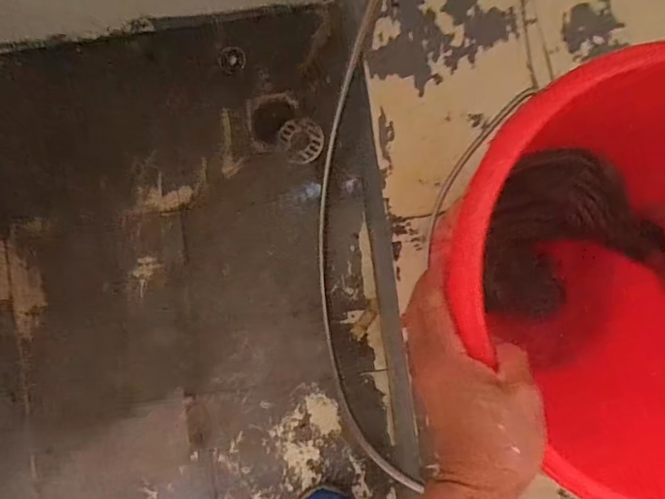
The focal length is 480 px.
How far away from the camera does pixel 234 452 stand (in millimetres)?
772

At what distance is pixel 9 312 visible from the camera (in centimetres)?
82.3

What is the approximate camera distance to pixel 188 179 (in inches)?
30.94

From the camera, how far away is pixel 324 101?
761 millimetres

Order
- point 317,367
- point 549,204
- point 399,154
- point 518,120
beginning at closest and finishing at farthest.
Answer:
1. point 518,120
2. point 549,204
3. point 399,154
4. point 317,367

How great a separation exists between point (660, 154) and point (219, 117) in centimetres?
60.3

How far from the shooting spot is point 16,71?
770 millimetres

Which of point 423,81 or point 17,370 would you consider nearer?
point 423,81

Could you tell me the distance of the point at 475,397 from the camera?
270mm

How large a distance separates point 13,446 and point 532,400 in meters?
0.871

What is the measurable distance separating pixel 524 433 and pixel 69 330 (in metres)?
0.783

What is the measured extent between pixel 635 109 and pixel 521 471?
301mm

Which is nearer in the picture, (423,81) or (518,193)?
(518,193)

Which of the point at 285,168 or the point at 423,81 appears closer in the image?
the point at 423,81

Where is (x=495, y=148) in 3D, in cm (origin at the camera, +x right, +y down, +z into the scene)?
(10.3, -6.4, 30.1)

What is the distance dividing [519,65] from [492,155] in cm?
33.9

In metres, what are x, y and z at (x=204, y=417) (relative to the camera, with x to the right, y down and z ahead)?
(-0.210, 0.276, 0.782)

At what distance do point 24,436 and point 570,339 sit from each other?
85.3cm

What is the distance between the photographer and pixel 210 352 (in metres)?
0.787

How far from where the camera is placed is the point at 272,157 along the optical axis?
77.4cm

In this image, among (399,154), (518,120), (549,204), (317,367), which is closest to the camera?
(518,120)

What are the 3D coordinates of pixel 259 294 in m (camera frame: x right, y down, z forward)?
(-0.120, 0.074, 0.783)

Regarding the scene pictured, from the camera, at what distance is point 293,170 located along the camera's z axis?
2.523 feet
